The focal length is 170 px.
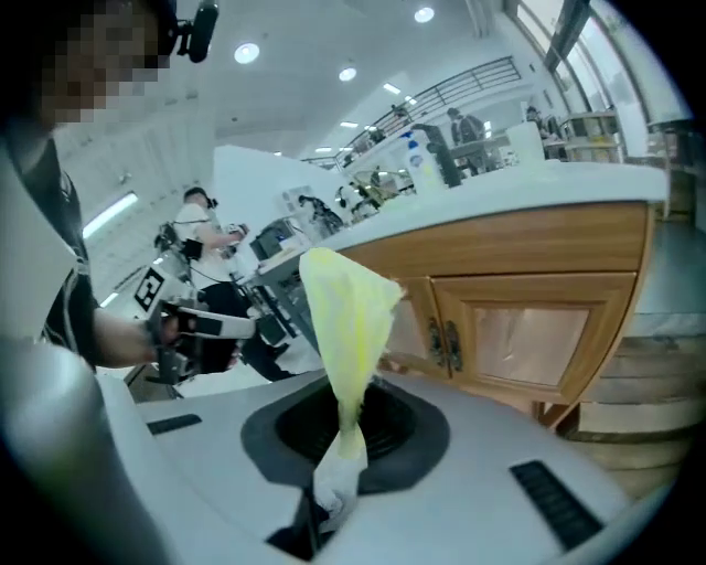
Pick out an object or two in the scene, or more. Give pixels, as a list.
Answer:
- doors (517,330)

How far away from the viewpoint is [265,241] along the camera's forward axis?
2.492 meters

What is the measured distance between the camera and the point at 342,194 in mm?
4766

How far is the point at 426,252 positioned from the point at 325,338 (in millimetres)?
195

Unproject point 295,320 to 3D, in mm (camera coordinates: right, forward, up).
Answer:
(-384, 1073, -237)

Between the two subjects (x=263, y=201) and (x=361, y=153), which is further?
(x=361, y=153)

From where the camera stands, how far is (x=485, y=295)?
193 mm

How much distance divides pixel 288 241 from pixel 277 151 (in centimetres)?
445.9

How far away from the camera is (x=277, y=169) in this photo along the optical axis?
11.055 ft

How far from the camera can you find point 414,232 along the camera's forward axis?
21.7 centimetres

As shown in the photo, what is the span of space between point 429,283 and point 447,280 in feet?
0.094

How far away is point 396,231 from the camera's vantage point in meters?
0.233

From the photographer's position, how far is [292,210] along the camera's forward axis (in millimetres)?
3602

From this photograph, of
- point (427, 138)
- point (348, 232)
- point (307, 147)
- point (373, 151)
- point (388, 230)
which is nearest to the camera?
point (388, 230)

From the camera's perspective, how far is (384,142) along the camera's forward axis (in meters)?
4.851

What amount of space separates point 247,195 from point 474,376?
4092 millimetres

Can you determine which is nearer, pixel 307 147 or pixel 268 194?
pixel 268 194

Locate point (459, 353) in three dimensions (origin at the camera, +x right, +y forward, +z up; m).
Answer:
(0.209, 0.280, -0.134)
